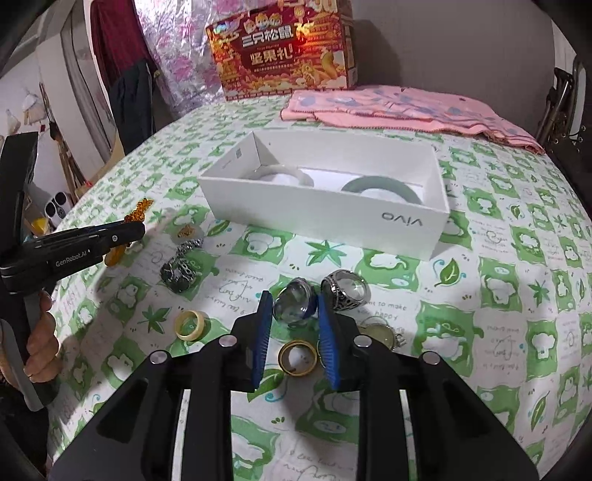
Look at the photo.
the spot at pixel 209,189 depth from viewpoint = 0.17 meters
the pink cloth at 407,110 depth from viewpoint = 0.31 meters
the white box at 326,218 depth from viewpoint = 0.15 meters
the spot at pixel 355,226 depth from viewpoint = 0.14 meters
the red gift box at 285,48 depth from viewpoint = 0.41 meters
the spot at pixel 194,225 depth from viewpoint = 0.20 meters
